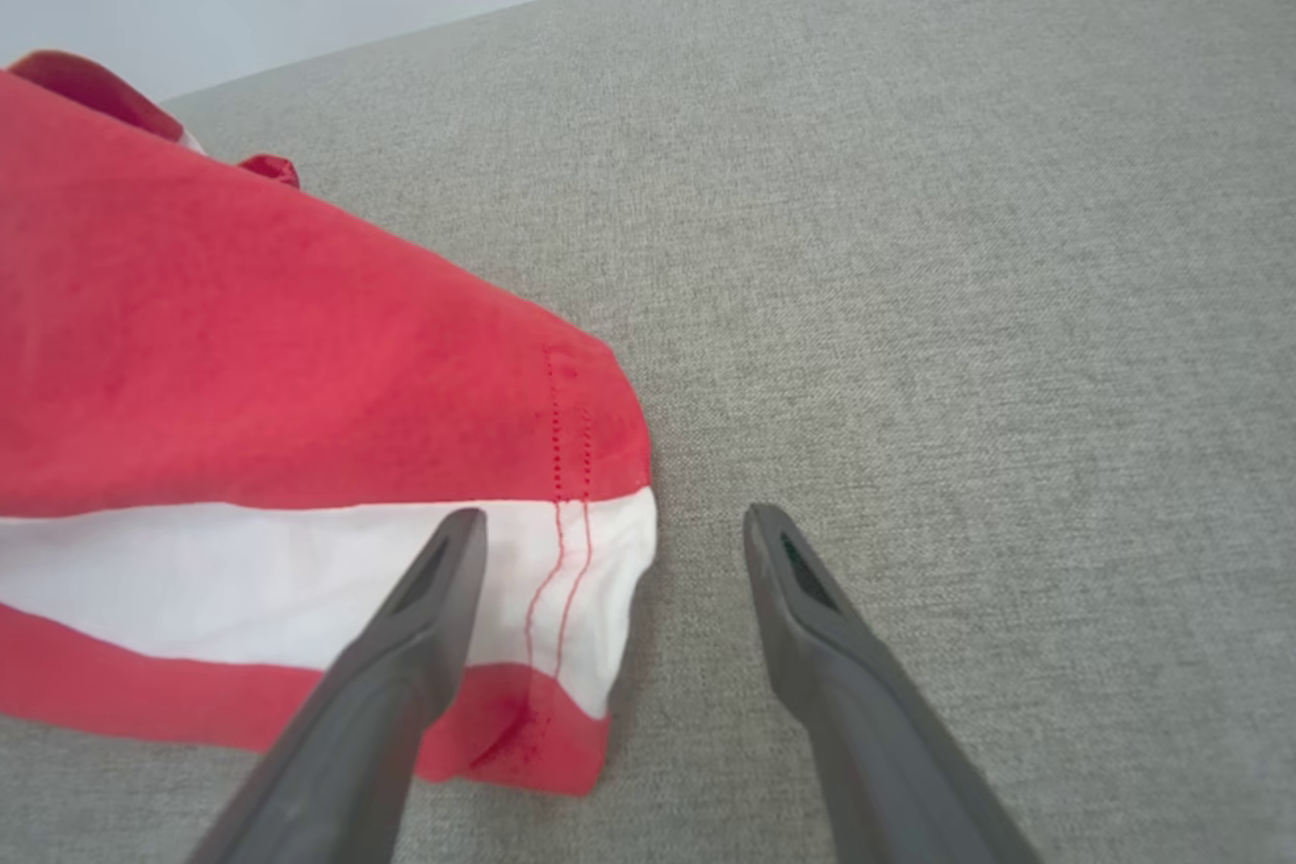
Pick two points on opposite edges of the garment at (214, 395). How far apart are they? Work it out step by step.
Physical size ~ 12.3 cm
Edges: (166, 741), (248, 160)
Apparent size = sqrt((248 - 166)**2 + (741 - 160)**2) = 587 px
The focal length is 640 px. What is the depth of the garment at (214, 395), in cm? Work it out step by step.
Distance = focal length * physical size / apparent size = 640 * 12.3 / 587 = 13.4 cm
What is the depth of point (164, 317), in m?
0.125
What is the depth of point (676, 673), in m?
0.118
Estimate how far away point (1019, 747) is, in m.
0.103
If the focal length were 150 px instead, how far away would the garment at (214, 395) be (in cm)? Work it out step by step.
Distance = focal length * physical size / apparent size = 150 * 12.3 / 587 = 3.1 cm
